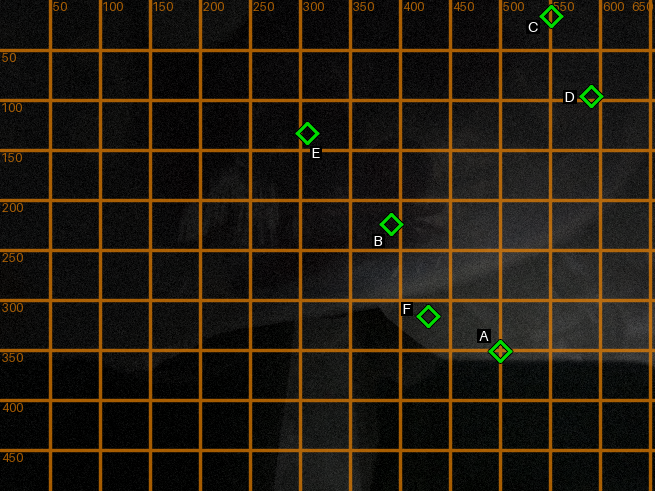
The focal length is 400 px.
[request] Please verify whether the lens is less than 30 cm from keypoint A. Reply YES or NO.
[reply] YES
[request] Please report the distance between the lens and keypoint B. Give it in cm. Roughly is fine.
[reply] 15 cm
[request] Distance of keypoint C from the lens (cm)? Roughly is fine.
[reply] 17 cm
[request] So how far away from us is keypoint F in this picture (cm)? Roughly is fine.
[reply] 17 cm
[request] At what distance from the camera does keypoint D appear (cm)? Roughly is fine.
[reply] 17 cm
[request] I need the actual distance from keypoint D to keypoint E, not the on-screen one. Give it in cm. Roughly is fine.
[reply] 12 cm
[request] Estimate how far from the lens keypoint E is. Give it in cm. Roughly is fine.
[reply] 16 cm
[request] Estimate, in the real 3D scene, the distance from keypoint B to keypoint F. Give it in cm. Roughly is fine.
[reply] 5 cm
